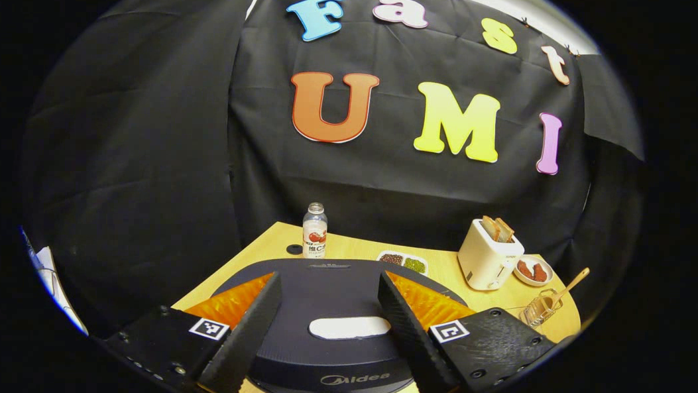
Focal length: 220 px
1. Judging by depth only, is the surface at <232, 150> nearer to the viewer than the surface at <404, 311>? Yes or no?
No.
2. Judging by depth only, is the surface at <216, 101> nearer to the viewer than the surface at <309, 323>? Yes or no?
No.
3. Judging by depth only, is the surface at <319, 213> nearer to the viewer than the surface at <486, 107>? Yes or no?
Yes.
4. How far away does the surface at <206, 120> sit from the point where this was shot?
Around 0.603 m.
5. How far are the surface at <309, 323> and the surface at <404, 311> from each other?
Around 0.065 m.
